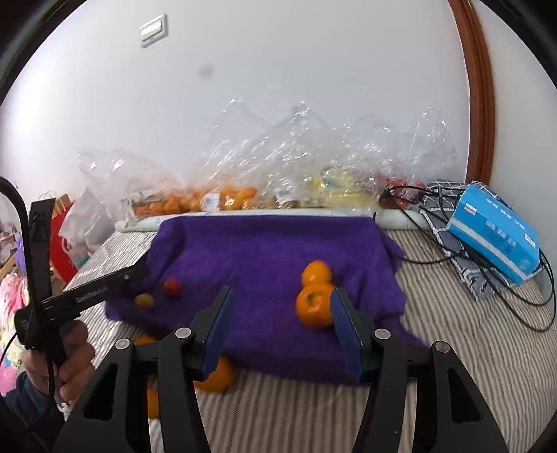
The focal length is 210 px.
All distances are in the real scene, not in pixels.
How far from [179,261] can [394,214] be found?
34.7 cm

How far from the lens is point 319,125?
0.395 meters

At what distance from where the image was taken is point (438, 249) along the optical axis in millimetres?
263

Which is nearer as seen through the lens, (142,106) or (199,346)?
(199,346)

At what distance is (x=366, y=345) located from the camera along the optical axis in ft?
0.230

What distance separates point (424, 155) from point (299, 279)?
1.151ft

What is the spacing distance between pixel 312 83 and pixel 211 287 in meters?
0.421

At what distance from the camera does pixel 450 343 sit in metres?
0.146

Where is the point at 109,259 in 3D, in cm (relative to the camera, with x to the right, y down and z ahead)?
(-37.6, 4.9, 34.8)

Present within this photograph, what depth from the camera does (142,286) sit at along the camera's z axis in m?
0.246

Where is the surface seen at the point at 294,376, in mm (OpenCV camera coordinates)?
(9, 115, 150)

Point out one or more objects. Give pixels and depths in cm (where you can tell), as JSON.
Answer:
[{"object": "blue tissue box", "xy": [494, 226]}, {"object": "red bag", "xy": [62, 236]}, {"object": "red fruit", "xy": [172, 285], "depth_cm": 24.0}, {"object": "smaller orange", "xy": [316, 272], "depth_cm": 21.9}]

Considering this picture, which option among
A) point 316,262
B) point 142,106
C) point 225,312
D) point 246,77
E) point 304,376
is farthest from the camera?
point 142,106

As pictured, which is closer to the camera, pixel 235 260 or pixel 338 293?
pixel 338 293

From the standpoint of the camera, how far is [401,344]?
0.217 ft

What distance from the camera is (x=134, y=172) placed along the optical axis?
350 mm

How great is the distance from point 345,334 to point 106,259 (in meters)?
0.491

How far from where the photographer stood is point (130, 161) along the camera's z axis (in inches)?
12.55
